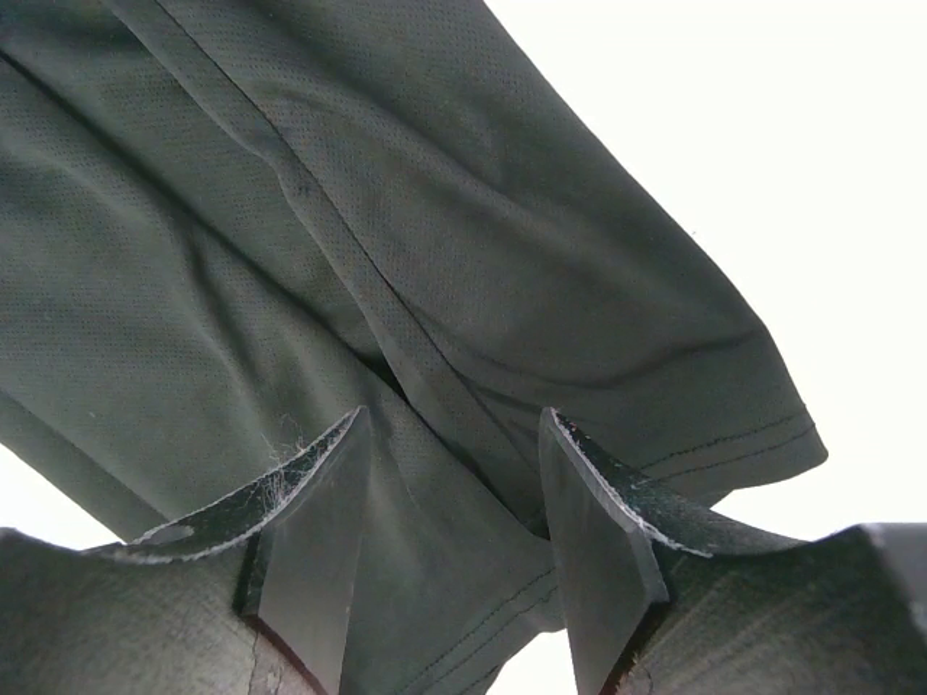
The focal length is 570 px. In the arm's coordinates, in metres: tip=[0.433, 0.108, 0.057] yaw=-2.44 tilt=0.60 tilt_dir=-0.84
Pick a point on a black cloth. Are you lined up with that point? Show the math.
Black cloth: pixel (287, 213)
Spot straight below the gripper: (457, 377)
Offset right in the picture ≈ -0.054 m
Offset up in the picture ≈ 0.054 m
Picture right, in the arm's axes = (cos(yaw), sin(yaw)) = (cos(-2.44), sin(-2.44)) = (-0.764, -0.645)
Picture up, in the arm's axes = (-sin(yaw), cos(yaw)) = (0.645, -0.764)
Move = offset right * picture right + offset up * picture up = -0.054 * (-0.764, -0.645) + 0.054 * (0.645, -0.764) = (0.076, -0.006) m
Goal = tip + move = (0.433, 0.108) + (0.076, -0.006) = (0.509, 0.102) m
Distance to move = sqrt(0.076^2 + (-0.006)^2) = 0.076 m
Lined up (within 0.02 m)? 0.076 >= 0.02, so no
